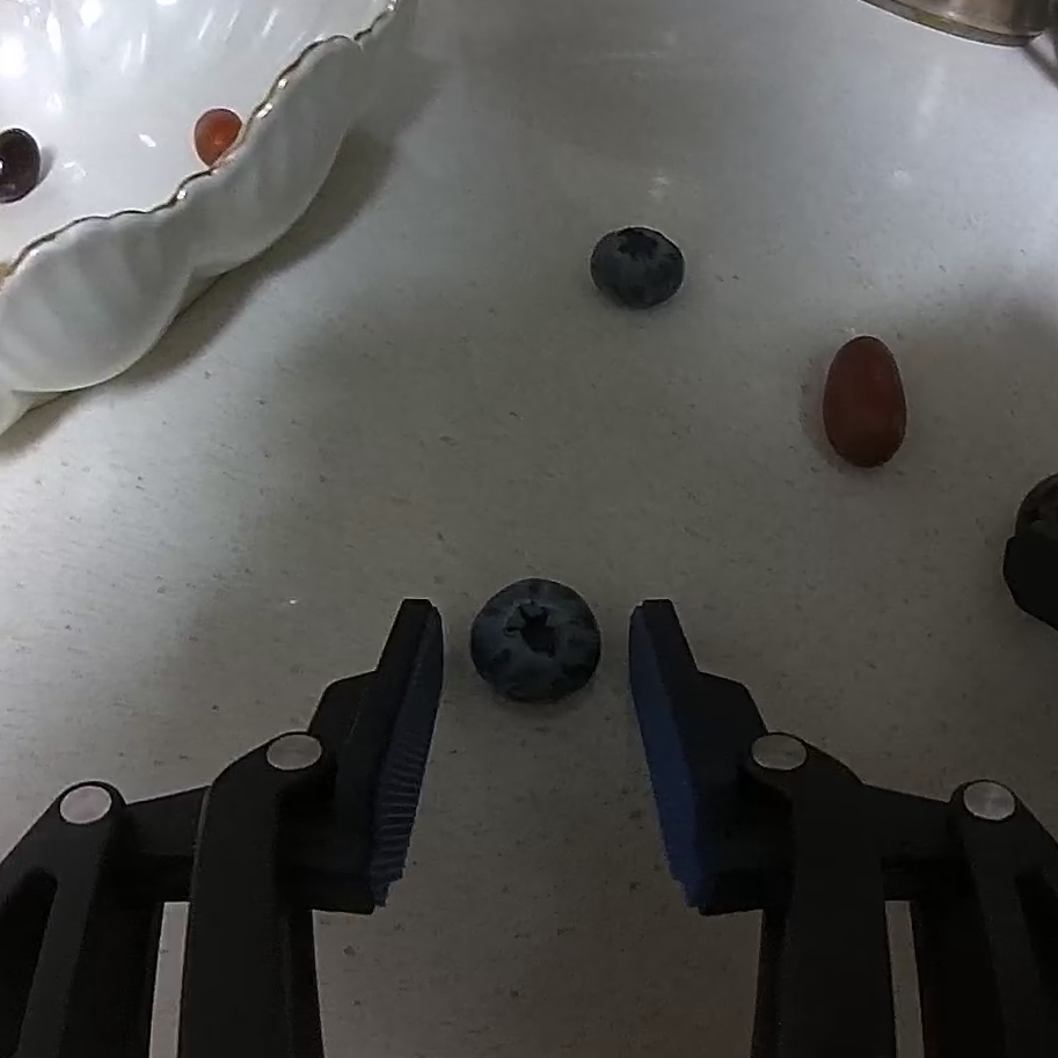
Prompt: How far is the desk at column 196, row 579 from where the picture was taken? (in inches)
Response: 5.5

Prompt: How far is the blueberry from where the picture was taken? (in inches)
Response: 4.6

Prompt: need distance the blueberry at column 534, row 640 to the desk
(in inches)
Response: 3.0

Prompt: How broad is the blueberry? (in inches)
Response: 0.9

